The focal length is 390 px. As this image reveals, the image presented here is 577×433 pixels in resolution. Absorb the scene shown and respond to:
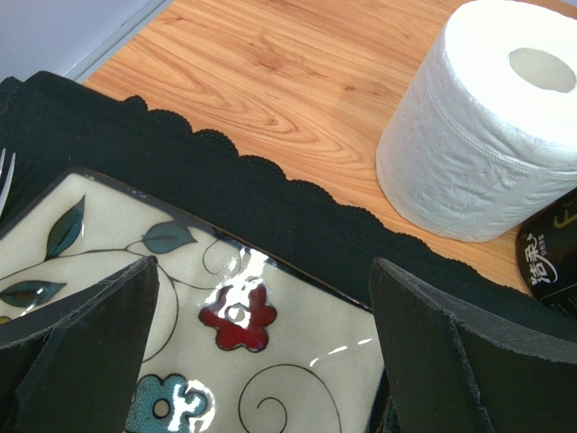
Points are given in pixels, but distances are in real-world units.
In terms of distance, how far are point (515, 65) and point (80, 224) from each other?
0.254m

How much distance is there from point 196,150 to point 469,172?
16.7 centimetres

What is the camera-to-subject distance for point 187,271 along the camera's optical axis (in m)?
0.209

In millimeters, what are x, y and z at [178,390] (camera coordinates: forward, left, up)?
(184, 54, -84)

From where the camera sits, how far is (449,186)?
23.0cm

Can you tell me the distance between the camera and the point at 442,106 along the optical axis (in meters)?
0.207

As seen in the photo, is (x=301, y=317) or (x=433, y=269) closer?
(x=301, y=317)

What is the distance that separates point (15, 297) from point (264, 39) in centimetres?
27.3

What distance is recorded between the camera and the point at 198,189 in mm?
240

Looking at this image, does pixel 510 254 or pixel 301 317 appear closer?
pixel 301 317

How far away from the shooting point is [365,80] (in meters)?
0.334

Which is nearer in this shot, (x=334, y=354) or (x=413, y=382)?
(x=413, y=382)

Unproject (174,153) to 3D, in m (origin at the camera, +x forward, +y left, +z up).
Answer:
(0.253, 0.075, 0.041)

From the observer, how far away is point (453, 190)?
0.230m

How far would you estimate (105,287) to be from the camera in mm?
104

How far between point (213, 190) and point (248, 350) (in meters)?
0.099

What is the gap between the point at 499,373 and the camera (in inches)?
2.81

